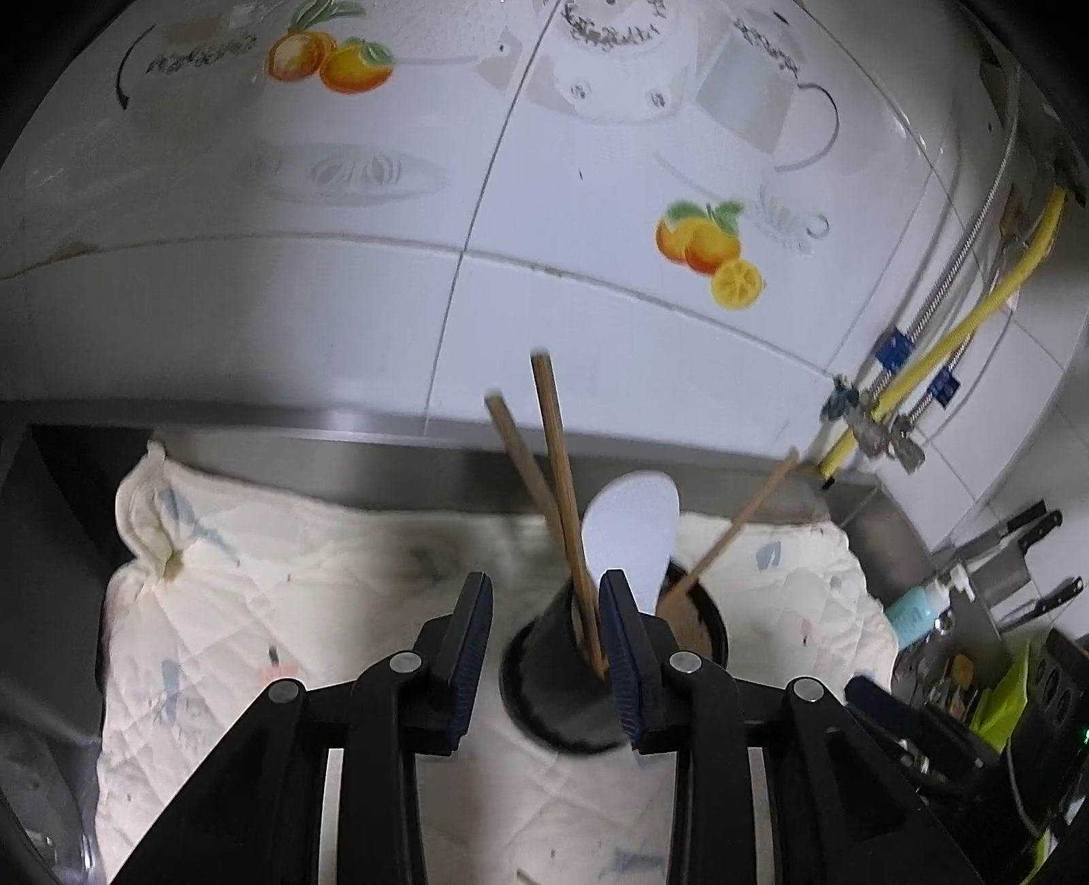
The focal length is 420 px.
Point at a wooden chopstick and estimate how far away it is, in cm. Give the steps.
Pixel: (516, 446)
Opposite edges: (488, 393), (563, 536)
Apparent size = sqrt((563 - 488)^2 + (536 - 393)^2) = 161 px
Physical size: about 6.9 cm
Distance = focal length * physical size / apparent size = 420 * 6.9 / 161 = 18.0 cm
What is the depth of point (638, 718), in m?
0.068
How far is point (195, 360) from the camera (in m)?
0.181
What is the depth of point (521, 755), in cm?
22.7
